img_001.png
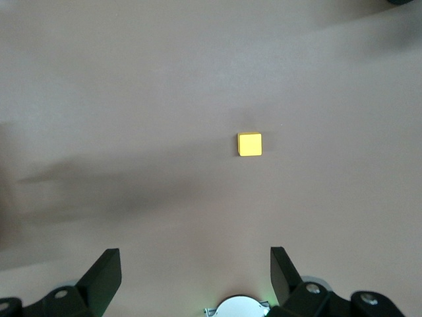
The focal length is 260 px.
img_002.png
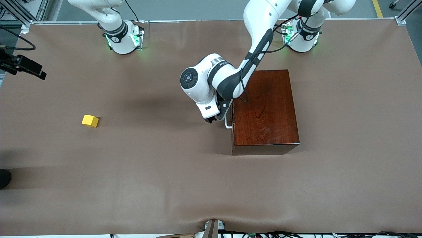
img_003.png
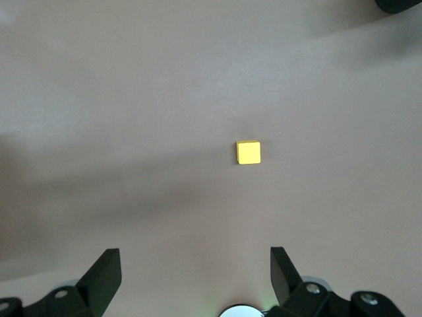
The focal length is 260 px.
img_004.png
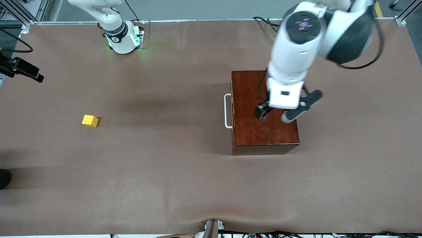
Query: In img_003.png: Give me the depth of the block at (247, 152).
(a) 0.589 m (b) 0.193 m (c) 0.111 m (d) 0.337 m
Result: (a) 0.589 m
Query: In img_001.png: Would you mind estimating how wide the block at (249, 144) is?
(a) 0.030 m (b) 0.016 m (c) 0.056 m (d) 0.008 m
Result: (c) 0.056 m
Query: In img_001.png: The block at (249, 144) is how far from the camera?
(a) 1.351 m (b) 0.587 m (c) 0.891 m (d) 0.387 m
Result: (b) 0.587 m
